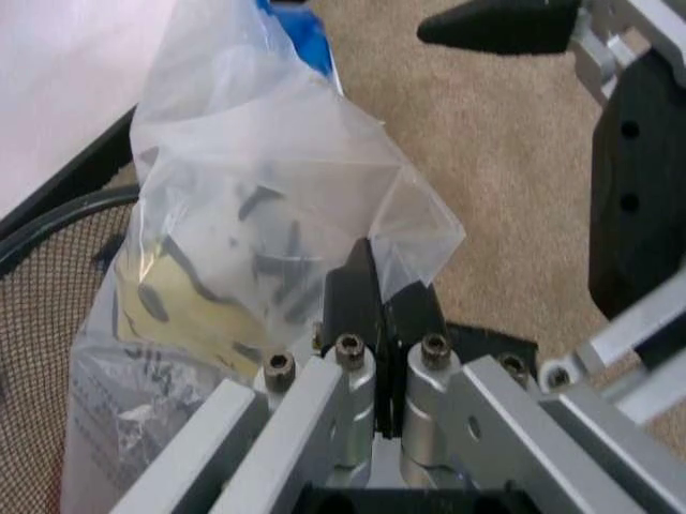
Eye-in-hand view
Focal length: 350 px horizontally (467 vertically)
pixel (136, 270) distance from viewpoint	16.1 cm.
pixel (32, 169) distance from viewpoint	40.4 cm.
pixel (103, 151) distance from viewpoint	45.6 cm.
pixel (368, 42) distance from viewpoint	59.9 cm.
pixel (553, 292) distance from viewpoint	46.5 cm.
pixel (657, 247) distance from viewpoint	10.8 cm.
